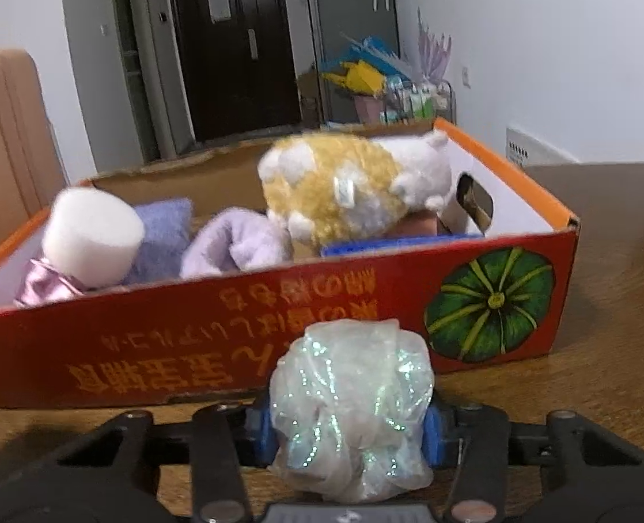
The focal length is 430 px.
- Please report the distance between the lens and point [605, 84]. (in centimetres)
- 71.5 centimetres
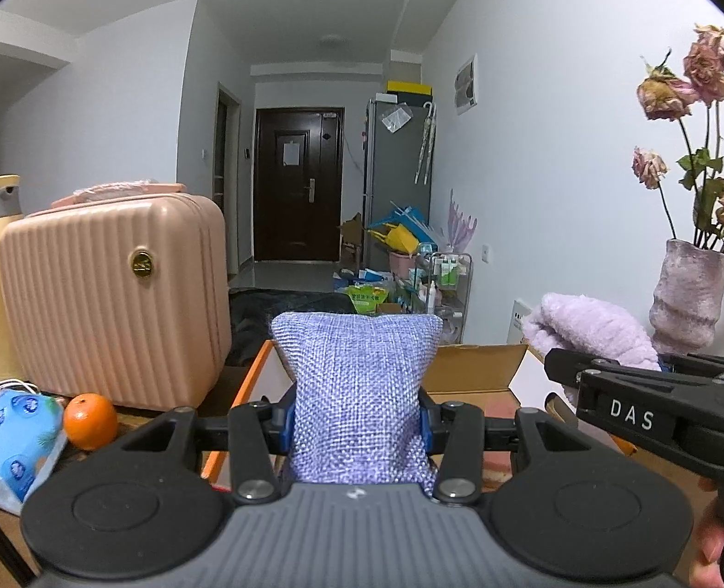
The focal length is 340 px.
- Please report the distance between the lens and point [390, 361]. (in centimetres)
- 12.4 centimetres
